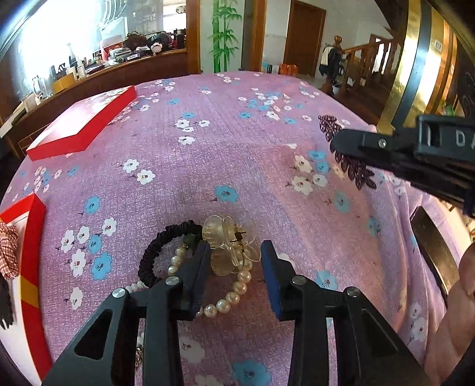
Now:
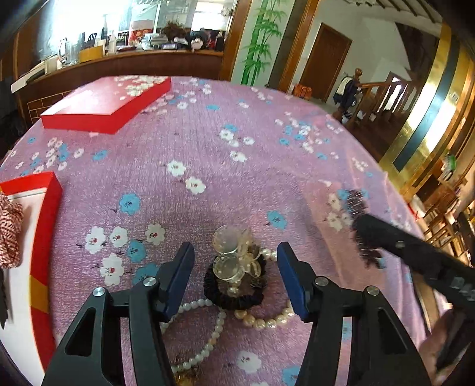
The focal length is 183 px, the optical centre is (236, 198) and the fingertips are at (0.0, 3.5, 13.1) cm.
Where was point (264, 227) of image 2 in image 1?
[211, 203]
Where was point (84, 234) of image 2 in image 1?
[60, 238]
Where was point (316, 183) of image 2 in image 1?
[276, 147]
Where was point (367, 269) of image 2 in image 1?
[351, 237]
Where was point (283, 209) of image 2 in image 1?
[234, 182]
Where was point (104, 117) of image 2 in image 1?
[72, 137]
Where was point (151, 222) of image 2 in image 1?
[107, 217]
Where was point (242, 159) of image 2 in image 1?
[190, 141]
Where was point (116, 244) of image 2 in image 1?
[81, 241]
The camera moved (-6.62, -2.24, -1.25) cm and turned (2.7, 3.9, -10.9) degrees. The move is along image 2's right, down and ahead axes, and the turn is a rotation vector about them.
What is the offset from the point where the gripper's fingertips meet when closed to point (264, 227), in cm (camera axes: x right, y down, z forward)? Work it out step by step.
Match in image 1: (211, 203)
Lens distortion: small
Without the rotation = (211, 203) rotated by (-2.7, -3.9, 10.9) degrees = (197, 206)
Parallax in x = 197 − 264 = -67 px
Pixels from centre = 197 − 236 = -39 px
Depth = (focal length × move right − pixels from centre × move ahead) / parallax = (183 × (-6.62) − (-39) × (-1.25)) / (-67) = (-1211.46 − 48.75) / (-67) = -1260.21 / (-67) = 18.8 cm
Right of the camera = (x − centre x) × depth / focal length = (264 − 236) × 18.8 / 183 = 2.9 cm
Down from the camera = (y − centre y) × depth / focal length = (227 − 198) × 18.8 / 183 = 3.0 cm
From the fingertips = (right, down, depth) − fingertips = (2.9, 3.0, 18.8) − (0.0, 3.5, 13.1) = (2.9, -0.5, 5.7) cm
Would closing now pinch that exact spot? no
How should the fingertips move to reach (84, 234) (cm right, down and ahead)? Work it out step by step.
Match in image 1: (60, 238)
Lens distortion: too large to triangulate
Depth ≈ 12.5 cm
Right of the camera ≈ -14.3 cm
Down from the camera ≈ 3.4 cm
From the fingertips = (right, down, depth) − fingertips = (-14.3, 3.4, 12.5) − (0.0, 3.5, 13.1) = (-14.3, -0.1, -0.6) cm
Would closing now pinch that exact spot? no
